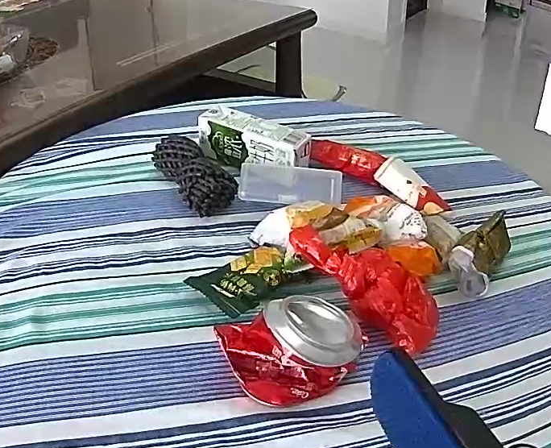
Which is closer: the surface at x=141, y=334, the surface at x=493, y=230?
The surface at x=141, y=334.
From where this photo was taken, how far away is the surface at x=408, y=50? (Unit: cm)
262.1 centimetres.
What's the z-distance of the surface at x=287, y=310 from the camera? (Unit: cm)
29.5 centimetres.
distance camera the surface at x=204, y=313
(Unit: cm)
36.3 centimetres.
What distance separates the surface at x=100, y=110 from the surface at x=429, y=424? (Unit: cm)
62.2 centimetres.
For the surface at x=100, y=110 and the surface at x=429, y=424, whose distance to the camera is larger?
The surface at x=100, y=110.
